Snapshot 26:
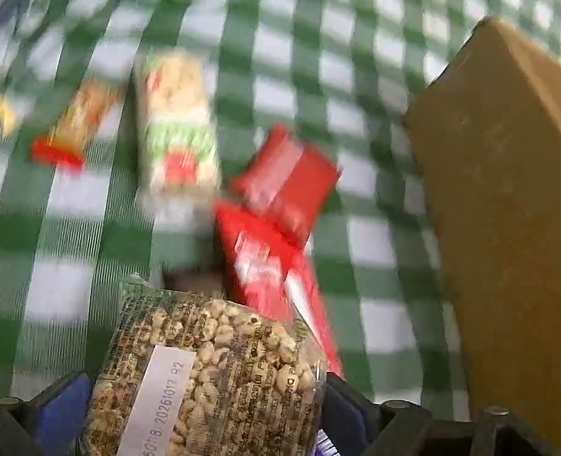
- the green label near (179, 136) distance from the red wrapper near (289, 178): 2.9 inches
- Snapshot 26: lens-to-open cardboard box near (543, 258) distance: 9.0 inches
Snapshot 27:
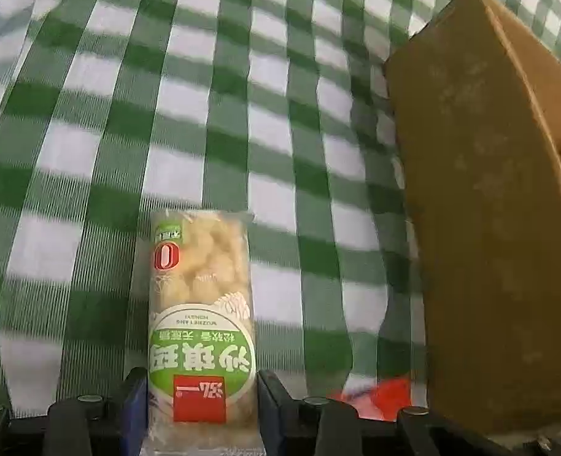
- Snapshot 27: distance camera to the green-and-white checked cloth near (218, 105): 11.3 inches
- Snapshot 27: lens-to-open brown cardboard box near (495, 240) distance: 10.4 inches
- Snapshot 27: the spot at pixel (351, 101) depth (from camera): 14.5 inches
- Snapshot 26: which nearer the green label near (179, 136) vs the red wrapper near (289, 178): the green label
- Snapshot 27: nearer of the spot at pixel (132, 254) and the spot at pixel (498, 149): the spot at pixel (132, 254)
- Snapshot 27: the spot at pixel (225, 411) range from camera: 5.1 inches
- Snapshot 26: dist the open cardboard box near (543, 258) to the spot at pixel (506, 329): 1.8 inches
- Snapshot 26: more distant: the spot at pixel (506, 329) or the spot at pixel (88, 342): the spot at pixel (506, 329)
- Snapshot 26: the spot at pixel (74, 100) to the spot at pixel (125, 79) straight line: 1.8 inches
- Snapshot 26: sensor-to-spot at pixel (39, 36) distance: 10.3 inches
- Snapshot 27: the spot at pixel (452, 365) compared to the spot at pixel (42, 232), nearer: the spot at pixel (42, 232)
